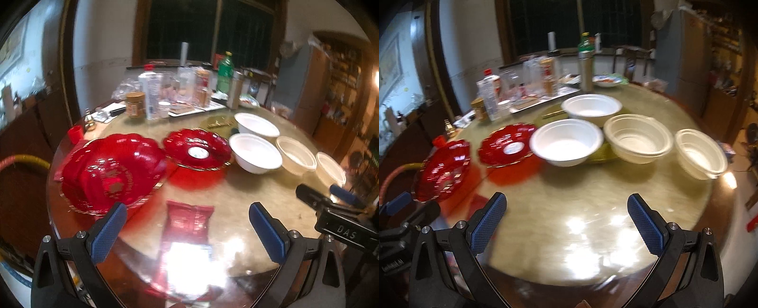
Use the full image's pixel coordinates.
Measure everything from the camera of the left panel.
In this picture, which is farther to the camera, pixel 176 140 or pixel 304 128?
pixel 304 128

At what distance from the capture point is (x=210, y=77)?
54.9 centimetres

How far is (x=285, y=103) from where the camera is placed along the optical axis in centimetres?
136.3

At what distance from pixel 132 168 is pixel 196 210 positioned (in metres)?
0.14

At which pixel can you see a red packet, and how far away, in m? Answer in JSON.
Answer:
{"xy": [190, 219], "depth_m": 0.217}

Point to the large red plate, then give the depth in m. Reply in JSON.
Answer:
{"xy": [111, 171], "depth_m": 0.261}

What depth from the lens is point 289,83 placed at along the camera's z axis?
4.074ft

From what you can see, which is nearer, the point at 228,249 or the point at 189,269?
the point at 189,269

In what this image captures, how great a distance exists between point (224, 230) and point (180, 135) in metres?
0.23

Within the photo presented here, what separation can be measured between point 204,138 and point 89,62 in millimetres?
1752

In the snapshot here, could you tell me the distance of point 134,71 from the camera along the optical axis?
1319 mm

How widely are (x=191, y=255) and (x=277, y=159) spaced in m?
0.27

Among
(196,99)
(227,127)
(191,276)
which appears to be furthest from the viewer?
(196,99)

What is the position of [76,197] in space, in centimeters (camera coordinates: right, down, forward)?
(-18.6, 6.3, 18.8)

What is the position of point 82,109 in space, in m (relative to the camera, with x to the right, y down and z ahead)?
(-1.347, -0.652, 1.444)

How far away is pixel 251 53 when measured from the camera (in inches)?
56.65

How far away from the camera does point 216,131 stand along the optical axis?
1.485 ft

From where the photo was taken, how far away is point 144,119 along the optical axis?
506 mm

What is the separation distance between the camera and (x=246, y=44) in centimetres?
135.0
